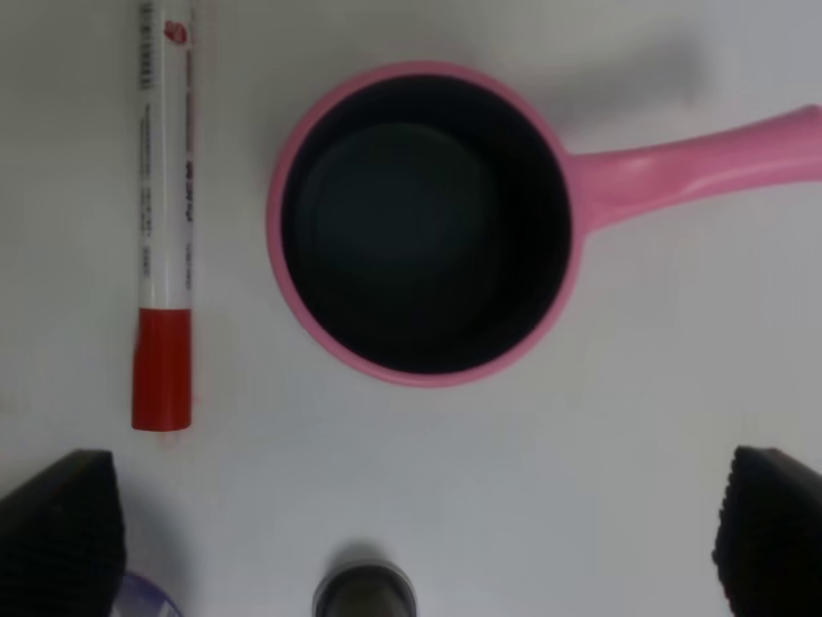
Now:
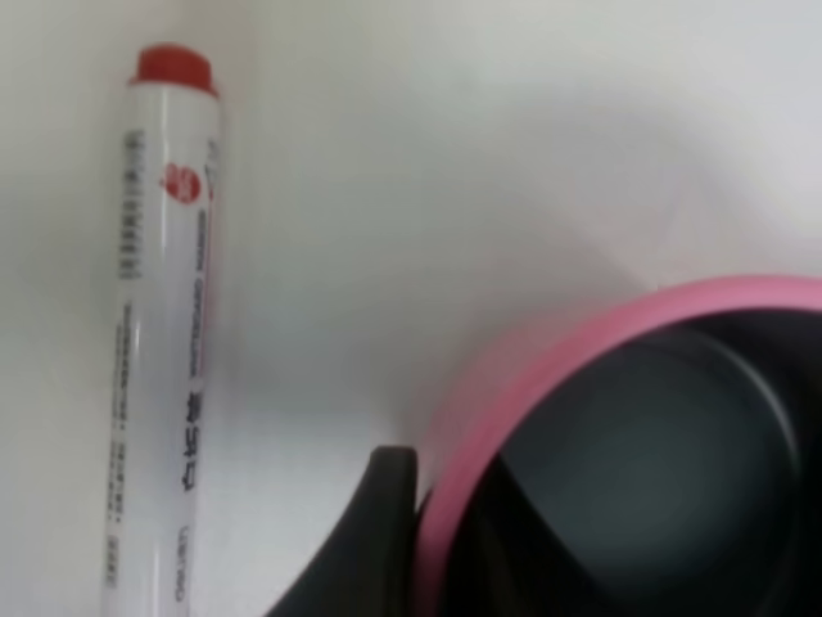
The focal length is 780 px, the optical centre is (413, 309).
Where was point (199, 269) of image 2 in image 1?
[188, 86]
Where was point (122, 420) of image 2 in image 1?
[147, 174]
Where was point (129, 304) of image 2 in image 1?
[148, 104]
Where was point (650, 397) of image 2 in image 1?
[462, 169]
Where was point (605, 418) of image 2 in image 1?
[436, 182]
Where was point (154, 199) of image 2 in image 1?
[160, 42]
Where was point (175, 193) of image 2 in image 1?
[173, 38]
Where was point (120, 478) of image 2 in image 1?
[148, 210]
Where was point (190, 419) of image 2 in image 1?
[187, 177]
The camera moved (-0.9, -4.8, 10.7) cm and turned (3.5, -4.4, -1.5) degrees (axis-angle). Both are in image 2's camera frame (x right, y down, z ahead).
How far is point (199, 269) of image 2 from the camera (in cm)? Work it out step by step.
In image 1: (188, 86)
Lens distortion: small
With the camera's turn undone = (188, 86) rotated by (-3.5, 4.4, 1.5) degrees = (260, 136)
Parallax in y = 136 - 269 = -133 px
Pixels from centre = 136 - 309 = -173 px
Depth = (focal length * move down - pixels from centre * move ahead) / parallax = (780 * (-4.8) - (-173) * 10.7) / (-133) = (-3744 - (-1851.1)) / (-133) = -1892.9 / (-133) = 14.2 cm
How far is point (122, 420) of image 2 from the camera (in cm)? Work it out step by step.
In image 1: (147, 174)
Lens distortion: small
With the camera's turn undone = (147, 174) rotated by (-3.5, 4.4, 1.5) degrees = (217, 219)
Parallax in y = 219 - 420 = -201 px
Pixels from centre = 219 - 309 = -90 px
Depth = (focal length * move down - pixels from centre * move ahead) / parallax = (780 * (-4.8) - (-90) * 10.7) / (-201) = (-3744 - (-963)) / (-201) = -2781 / (-201) = 13.8 cm
